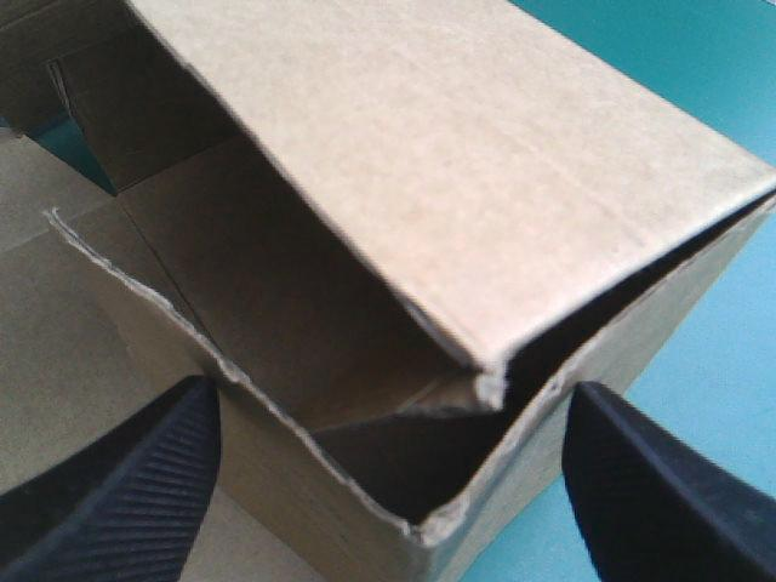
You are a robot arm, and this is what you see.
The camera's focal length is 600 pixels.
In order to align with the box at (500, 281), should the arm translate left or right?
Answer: right
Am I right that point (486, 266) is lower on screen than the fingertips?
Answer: no
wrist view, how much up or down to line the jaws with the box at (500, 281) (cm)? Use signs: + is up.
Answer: 3.3
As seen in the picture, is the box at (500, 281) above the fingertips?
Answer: yes
